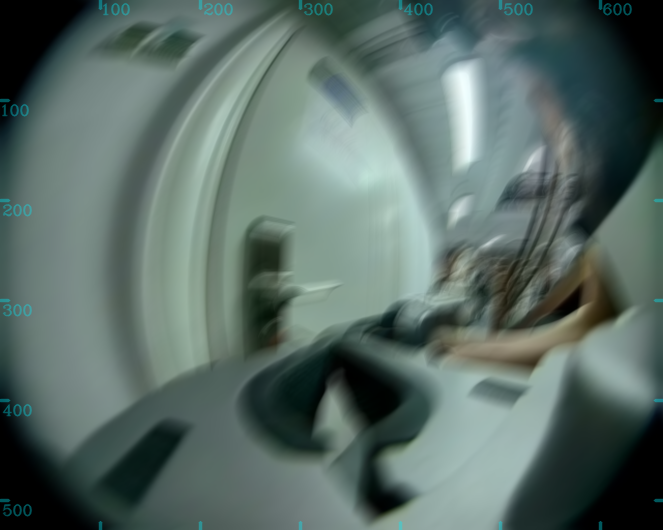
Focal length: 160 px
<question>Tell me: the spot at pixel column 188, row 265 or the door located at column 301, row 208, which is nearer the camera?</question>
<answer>the spot at pixel column 188, row 265</answer>
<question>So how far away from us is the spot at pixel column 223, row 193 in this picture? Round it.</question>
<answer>8 inches</answer>
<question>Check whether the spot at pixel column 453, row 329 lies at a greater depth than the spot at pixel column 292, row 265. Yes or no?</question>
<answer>no</answer>
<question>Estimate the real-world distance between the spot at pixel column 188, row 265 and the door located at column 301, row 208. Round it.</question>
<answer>10 inches</answer>
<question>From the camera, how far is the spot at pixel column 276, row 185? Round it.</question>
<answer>12 inches</answer>
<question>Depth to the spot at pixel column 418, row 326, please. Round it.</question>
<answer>5 inches</answer>
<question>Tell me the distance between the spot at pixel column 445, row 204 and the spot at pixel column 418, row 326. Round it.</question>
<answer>151 inches</answer>
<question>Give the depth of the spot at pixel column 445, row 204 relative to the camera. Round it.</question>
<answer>112 inches</answer>
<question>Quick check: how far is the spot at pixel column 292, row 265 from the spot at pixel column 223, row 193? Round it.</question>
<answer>8 inches</answer>
